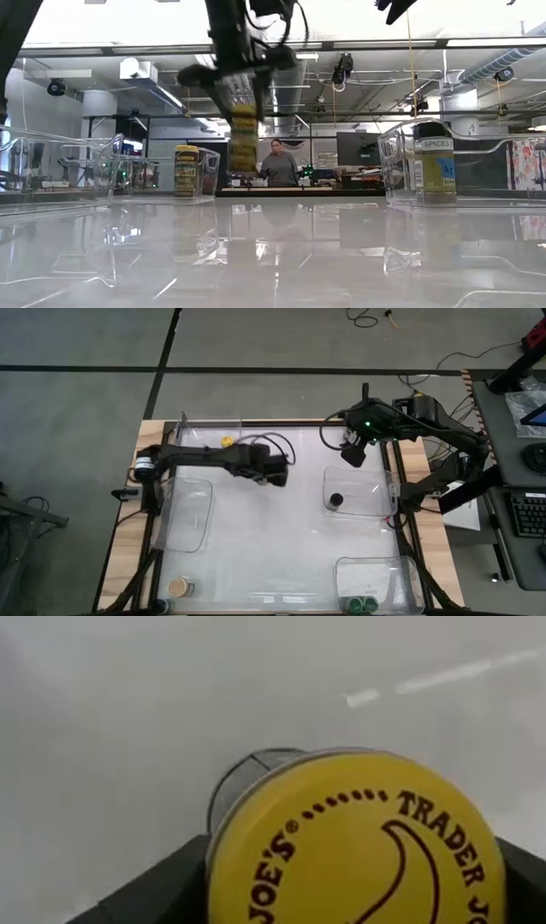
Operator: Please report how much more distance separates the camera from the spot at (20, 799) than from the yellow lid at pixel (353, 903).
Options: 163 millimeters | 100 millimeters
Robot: 163 millimeters
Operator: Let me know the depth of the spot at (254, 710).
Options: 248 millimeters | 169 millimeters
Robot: 248 millimeters
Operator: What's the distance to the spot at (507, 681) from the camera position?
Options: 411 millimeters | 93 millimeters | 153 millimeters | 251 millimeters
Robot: 251 millimeters
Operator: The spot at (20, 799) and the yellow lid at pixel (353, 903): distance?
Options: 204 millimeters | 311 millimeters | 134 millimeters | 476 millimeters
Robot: 204 millimeters
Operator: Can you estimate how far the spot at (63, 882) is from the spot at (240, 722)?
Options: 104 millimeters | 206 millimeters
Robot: 104 millimeters
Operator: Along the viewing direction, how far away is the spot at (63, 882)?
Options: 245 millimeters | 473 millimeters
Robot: 245 millimeters
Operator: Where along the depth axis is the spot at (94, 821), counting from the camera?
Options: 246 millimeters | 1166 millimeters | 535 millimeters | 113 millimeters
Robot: 246 millimeters
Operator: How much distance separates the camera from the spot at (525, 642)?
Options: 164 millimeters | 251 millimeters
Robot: 251 millimeters
